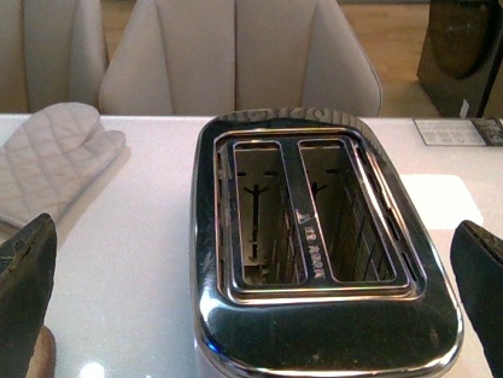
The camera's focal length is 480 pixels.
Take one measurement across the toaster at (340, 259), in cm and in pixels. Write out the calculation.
Actual size ≈ 15.0 cm
Edge pixels: (191, 259), (439, 259)
Apparent size = 439 - 191 = 248 px
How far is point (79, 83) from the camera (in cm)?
89.9
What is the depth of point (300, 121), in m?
0.410
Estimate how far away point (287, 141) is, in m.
0.392
